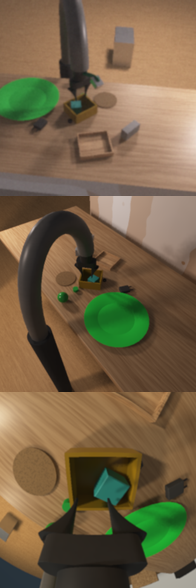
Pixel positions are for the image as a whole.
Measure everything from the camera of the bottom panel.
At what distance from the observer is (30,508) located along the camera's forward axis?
0.225m

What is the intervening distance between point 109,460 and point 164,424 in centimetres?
11.9

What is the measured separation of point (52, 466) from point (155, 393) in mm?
214

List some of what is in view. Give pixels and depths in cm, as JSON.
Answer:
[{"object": "cap", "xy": [66, 505], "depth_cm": 20.2}, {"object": "cube", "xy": [110, 486], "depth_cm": 15.6}, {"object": "coaster", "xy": [35, 471], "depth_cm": 17.8}, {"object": "plate", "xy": [158, 525], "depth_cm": 26.1}, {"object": "tray", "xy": [94, 470], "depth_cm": 18.3}, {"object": "charger", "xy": [175, 488], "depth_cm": 19.3}]

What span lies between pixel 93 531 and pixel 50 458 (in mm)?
188

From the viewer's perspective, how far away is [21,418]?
13.2 centimetres

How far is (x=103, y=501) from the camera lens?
0.613 feet

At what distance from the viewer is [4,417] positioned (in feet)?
0.407

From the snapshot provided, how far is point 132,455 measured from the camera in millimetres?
134

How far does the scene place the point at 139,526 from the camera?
0.841 ft

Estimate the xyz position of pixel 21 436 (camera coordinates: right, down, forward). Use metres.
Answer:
(-0.133, -0.091, 0.148)

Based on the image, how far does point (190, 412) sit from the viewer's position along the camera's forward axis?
0.427 feet

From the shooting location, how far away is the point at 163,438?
160 mm

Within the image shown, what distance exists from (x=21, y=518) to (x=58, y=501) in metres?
1.517

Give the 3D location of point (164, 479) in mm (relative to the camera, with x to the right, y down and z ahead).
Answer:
(132, -18, 200)
